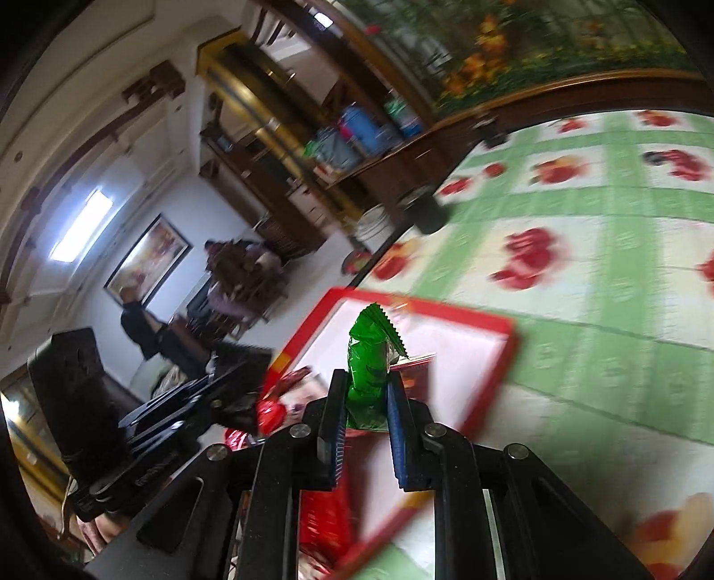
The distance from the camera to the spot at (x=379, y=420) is 0.112 metres.
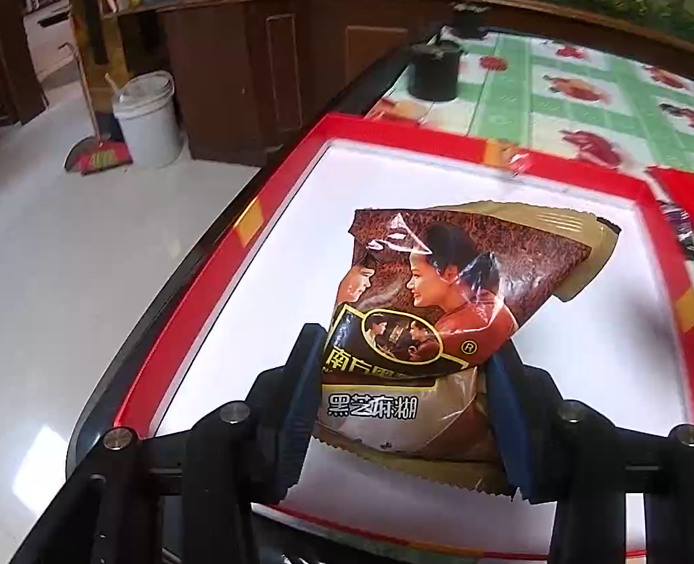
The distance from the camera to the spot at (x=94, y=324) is 1.168 metres.
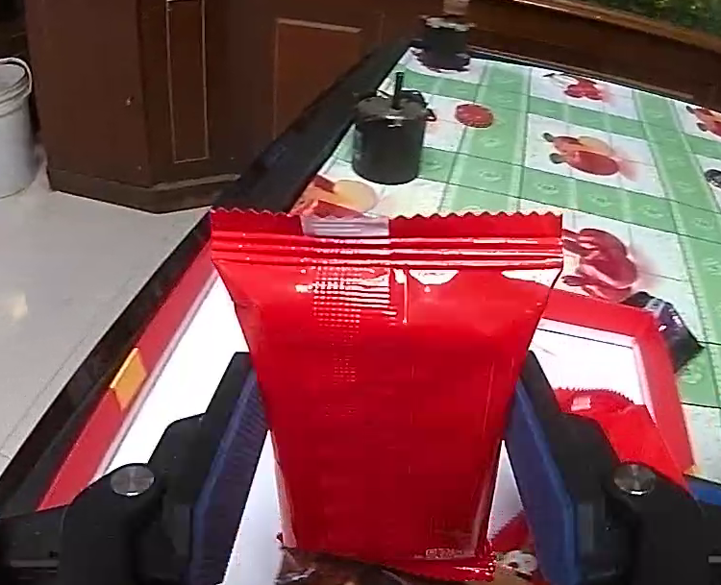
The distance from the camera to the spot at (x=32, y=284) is 1.391 metres.
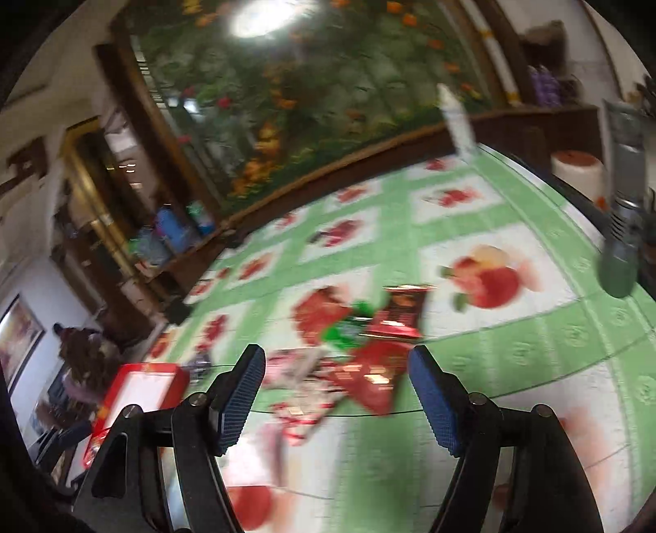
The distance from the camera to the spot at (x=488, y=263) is 0.217 metres.
